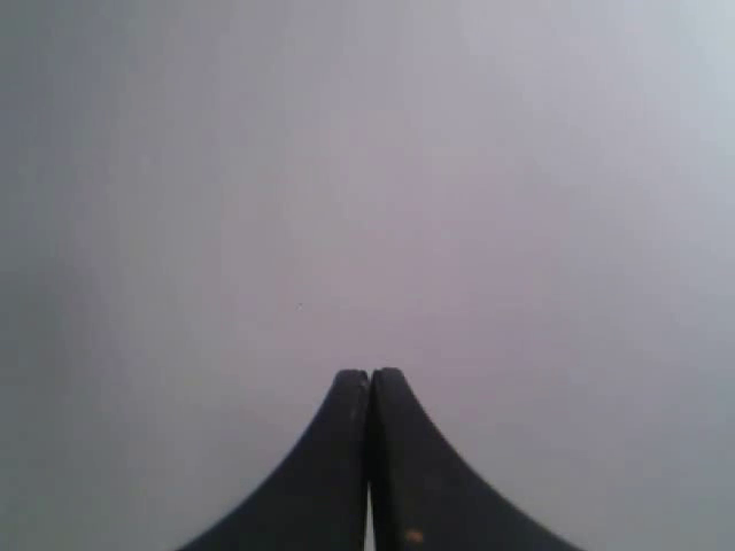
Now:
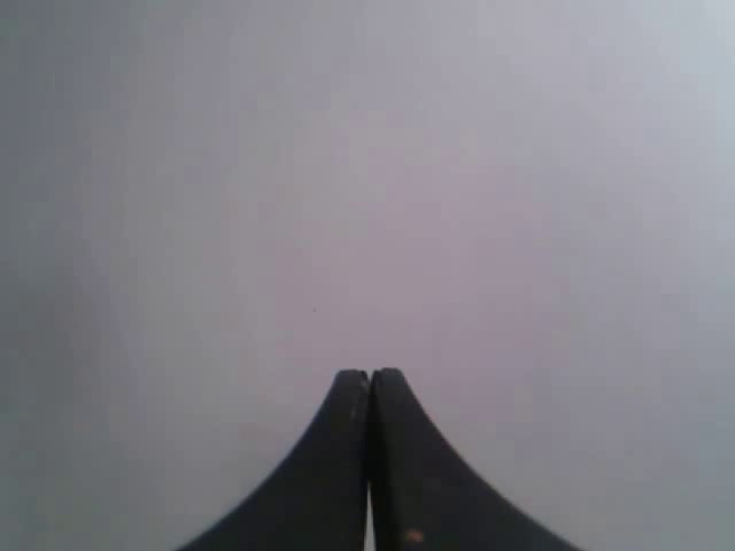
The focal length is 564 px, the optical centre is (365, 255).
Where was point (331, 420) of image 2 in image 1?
on the gripper
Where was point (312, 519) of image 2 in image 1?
on the gripper
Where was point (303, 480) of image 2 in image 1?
on the gripper
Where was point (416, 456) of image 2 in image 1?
on the gripper
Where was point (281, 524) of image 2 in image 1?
on the gripper
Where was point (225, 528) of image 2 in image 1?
on the gripper
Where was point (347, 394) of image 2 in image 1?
on the gripper
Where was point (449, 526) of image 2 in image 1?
on the gripper
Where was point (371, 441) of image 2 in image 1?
on the gripper
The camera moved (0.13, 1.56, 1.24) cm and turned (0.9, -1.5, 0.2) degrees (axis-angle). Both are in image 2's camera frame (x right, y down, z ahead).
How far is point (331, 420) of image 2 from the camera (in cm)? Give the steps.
Same point in image 1: it moves with the camera, so can't triangulate
Estimated depth ≈ 9.3 cm
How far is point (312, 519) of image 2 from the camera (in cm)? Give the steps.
Same point in image 1: it moves with the camera, so can't triangulate
Estimated depth ≈ 6.6 cm
